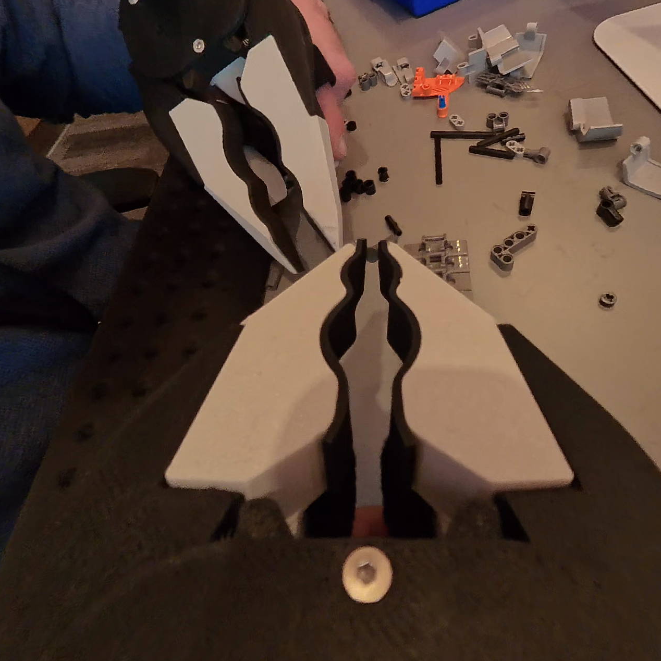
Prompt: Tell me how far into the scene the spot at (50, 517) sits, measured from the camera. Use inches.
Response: ~8.6 inches

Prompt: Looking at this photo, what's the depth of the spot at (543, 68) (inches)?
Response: ~11.6 inches

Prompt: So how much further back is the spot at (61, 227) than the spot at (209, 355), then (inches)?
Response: ~8.3 inches

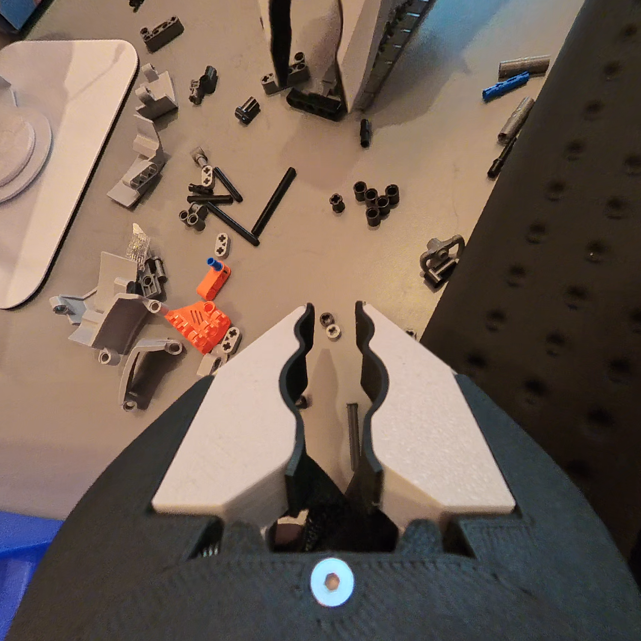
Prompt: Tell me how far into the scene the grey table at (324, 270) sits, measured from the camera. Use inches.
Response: ~7.7 inches

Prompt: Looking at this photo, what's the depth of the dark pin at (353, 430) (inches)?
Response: ~6.4 inches

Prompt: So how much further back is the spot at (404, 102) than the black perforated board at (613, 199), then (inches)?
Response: ~2.7 inches

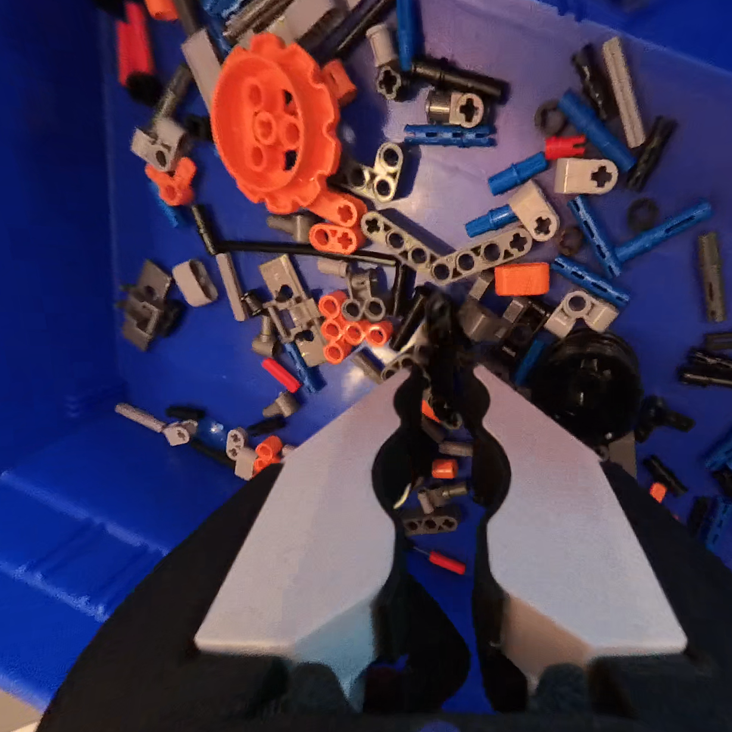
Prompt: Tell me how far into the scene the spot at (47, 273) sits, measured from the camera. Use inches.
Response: ~7.4 inches

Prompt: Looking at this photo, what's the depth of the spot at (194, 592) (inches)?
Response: ~2.8 inches

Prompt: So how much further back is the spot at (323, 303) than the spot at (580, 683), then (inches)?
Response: ~4.5 inches

